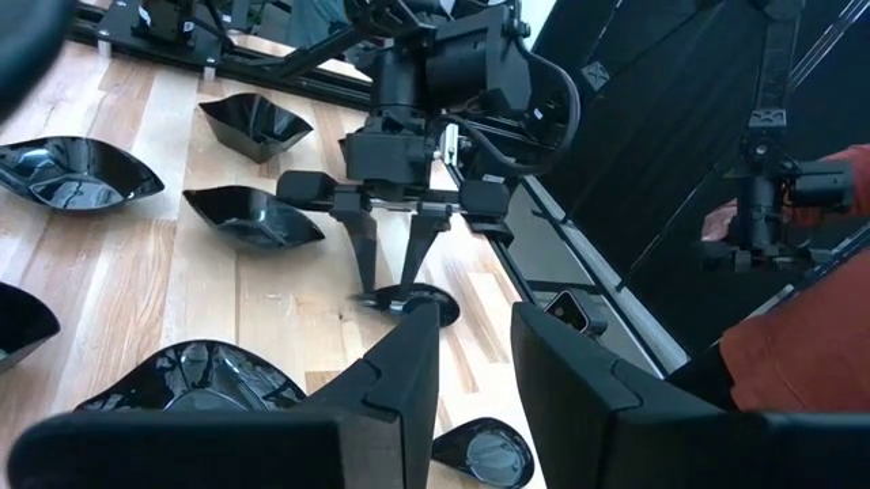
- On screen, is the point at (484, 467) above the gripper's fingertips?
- no
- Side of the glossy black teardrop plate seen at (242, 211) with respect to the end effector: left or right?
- left
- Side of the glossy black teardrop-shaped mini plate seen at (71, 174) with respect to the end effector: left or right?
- left
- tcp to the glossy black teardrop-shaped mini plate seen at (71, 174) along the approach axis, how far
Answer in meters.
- 0.234 meters
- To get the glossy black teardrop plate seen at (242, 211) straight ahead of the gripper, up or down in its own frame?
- down
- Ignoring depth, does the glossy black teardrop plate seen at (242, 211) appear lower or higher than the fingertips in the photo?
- higher
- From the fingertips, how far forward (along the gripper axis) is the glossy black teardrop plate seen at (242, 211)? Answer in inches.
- 9.8 inches
